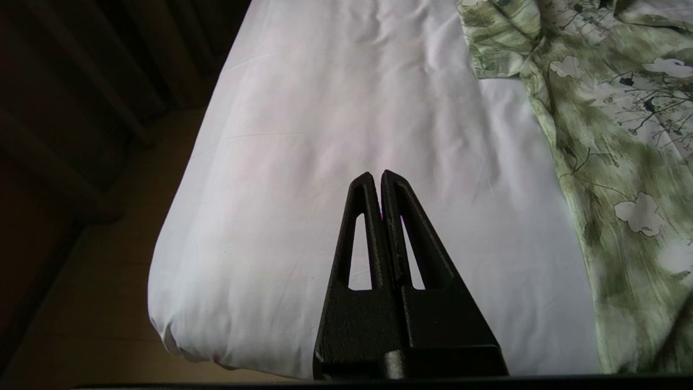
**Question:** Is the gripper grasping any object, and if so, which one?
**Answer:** No, it is holding nothing.

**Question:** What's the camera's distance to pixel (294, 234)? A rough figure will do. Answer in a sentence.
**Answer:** The depth of pixel (294, 234) is 0.29 m.

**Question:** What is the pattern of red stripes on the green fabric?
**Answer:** The green fabric does not have red stripes; it has a printed floral or plant-like pattern.

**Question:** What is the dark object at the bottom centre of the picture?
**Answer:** It is a black gripper with two tapered fingers that have openings in them.

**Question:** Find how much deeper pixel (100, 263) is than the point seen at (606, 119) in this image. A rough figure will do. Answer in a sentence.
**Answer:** Measured from the camera, pixel (100, 263) sits behind the point seen at (606, 119) by 0.62 m.

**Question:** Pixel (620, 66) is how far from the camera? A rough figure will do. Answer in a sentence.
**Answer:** Pixel (620, 66) is at a depth of 0.44 m.

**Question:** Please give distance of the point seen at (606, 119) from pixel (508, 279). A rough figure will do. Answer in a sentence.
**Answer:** The direct distance between the point seen at (606, 119) and pixel (508, 279) works out to 0.24 m.

